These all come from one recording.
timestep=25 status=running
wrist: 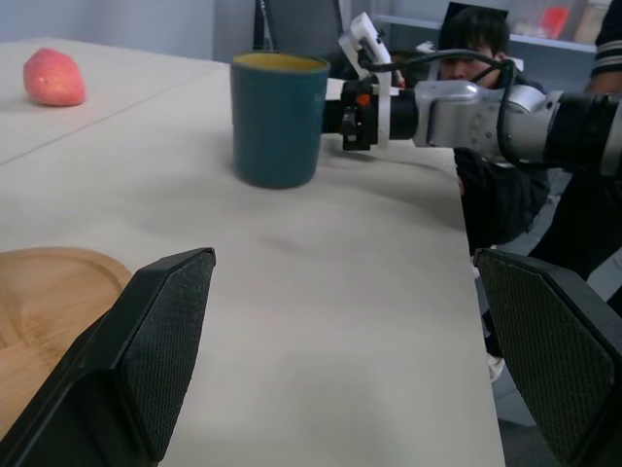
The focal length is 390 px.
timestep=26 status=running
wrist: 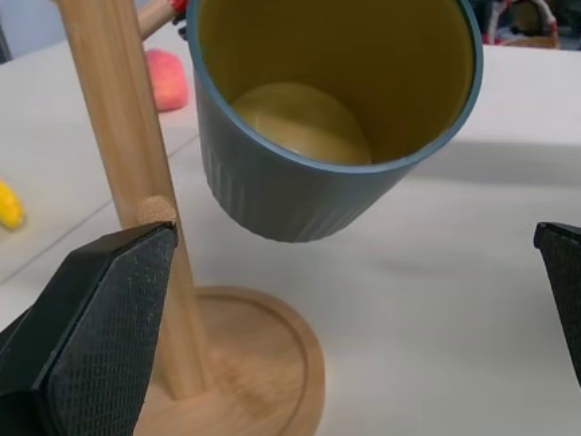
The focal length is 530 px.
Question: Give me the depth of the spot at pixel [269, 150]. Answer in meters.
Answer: About 0.129 m

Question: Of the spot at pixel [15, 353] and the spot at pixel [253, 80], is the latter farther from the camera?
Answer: Yes

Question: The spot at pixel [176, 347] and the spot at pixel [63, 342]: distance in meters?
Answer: About 0.174 m

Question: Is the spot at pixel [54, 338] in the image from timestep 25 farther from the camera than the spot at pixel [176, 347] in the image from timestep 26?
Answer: No

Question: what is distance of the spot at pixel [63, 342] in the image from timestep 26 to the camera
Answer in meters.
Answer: About 0.063 m

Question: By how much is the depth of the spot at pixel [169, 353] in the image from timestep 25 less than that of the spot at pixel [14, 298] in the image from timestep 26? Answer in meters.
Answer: 0.258 m

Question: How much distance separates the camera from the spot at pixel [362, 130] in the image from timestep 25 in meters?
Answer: About 0.362 m

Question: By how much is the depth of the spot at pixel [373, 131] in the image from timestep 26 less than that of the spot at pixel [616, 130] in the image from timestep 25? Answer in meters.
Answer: 0.073 m

